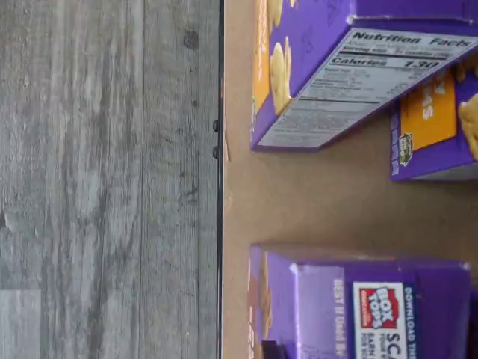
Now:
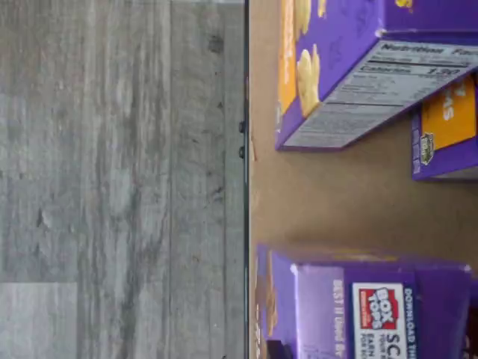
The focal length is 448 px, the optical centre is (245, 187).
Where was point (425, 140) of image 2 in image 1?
[404, 140]
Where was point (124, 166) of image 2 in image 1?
[92, 166]
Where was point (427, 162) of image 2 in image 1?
[406, 163]
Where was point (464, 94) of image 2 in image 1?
[443, 92]
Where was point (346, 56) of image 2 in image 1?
[317, 46]
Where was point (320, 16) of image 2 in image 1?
[291, 6]
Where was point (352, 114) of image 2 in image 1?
[327, 111]
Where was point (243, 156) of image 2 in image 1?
[216, 156]
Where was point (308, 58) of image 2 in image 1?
[280, 52]
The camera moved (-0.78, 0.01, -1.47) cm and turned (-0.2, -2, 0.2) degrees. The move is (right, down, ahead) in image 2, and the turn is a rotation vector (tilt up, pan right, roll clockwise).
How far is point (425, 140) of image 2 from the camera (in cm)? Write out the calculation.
Match in image 1: (404, 140)
Lens distortion: small
Corrected for the turn = (404, 140) rotated by (0.2, 2, -0.2) degrees = (422, 137)
Disparity in x = 422 - 425 = -3 px, too small to triangulate
Depth ≈ 31.8 cm
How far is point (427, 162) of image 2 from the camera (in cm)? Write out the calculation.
Match in image 1: (406, 163)
Lens distortion: small
Corrected for the turn = (406, 163) rotated by (0.2, 2, -0.2) degrees = (424, 161)
Disparity in x = 424 - 427 = -3 px, too small to triangulate
Depth ≈ 31.5 cm
